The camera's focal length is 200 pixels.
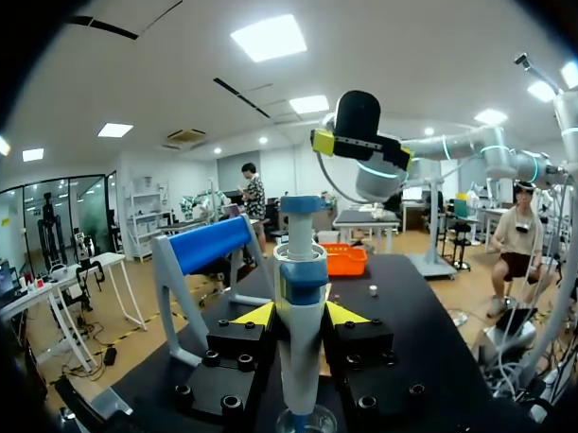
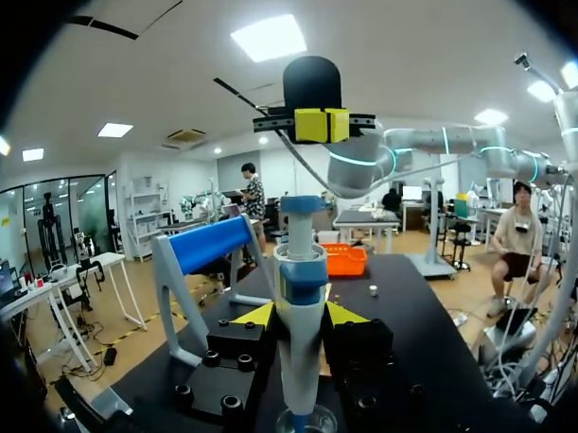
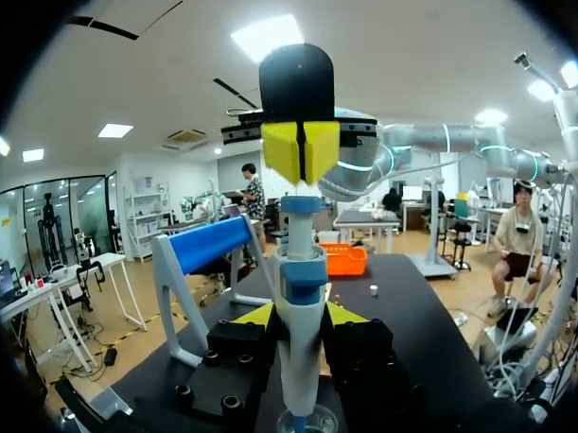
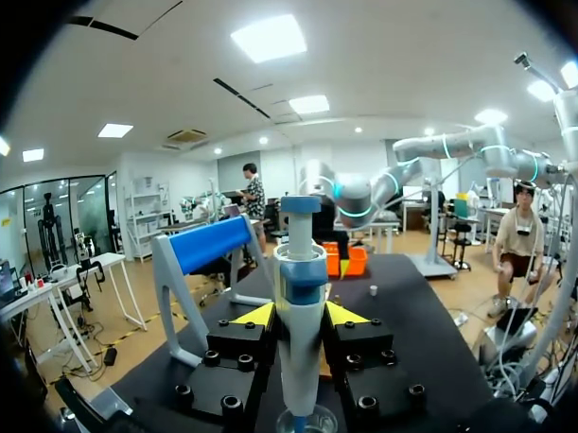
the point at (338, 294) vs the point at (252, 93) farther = the point at (252, 93)
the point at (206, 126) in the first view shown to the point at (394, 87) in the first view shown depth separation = 1.29 meters
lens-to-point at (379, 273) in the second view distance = 0.69 meters
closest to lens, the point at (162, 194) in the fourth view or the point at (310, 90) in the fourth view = the point at (310, 90) in the fourth view
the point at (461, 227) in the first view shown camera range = 2.10 meters
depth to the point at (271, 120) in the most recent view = 3.81 meters
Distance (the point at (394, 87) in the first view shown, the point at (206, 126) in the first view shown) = 3.48 meters
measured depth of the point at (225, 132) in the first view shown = 4.17 meters
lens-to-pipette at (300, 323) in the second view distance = 0.09 meters
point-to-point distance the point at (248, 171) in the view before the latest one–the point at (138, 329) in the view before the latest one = 2.83 meters
